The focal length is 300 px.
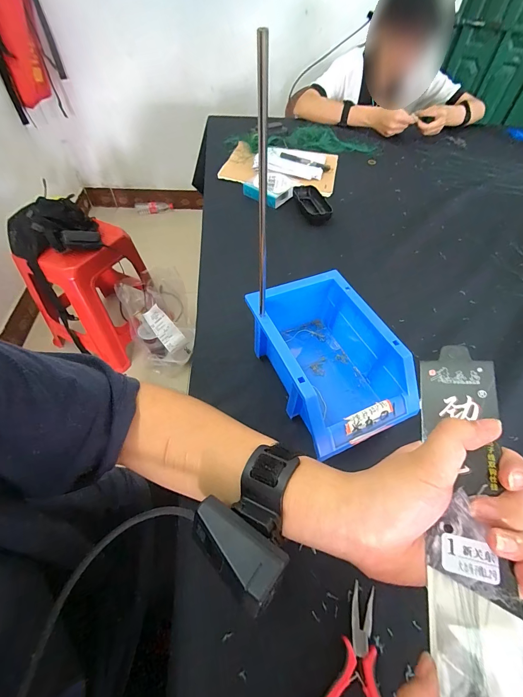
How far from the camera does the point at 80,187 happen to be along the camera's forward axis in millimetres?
1700

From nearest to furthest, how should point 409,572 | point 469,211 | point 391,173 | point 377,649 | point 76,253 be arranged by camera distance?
point 409,572 < point 377,649 < point 469,211 < point 391,173 < point 76,253

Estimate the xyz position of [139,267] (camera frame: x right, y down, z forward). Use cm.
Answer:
(-43.7, -29.4, 109.6)

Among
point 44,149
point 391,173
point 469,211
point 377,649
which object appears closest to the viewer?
point 377,649

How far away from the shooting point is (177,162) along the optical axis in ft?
5.510

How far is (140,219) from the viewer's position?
186.0 centimetres

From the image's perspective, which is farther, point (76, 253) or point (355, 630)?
point (76, 253)

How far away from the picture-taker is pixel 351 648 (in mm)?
229

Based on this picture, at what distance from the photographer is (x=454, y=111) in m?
0.845

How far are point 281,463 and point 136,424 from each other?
0.136 metres

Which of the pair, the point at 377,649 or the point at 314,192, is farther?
the point at 314,192

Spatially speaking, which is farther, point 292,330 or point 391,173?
point 391,173

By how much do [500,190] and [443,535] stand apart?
2.717 ft

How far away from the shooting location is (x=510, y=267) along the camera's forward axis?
0.514m

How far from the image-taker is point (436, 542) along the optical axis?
7.68 inches

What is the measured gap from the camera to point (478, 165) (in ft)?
2.478

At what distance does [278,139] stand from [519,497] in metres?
0.835

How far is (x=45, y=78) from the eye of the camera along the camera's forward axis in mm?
1268

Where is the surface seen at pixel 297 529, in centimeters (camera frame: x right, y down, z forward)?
(2.5, 12.4, 21.3)

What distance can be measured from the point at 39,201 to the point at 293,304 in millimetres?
982

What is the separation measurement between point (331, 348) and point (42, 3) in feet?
6.527

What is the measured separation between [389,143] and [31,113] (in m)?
1.488

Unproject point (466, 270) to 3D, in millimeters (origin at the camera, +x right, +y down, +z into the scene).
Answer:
(351, -135, 506)
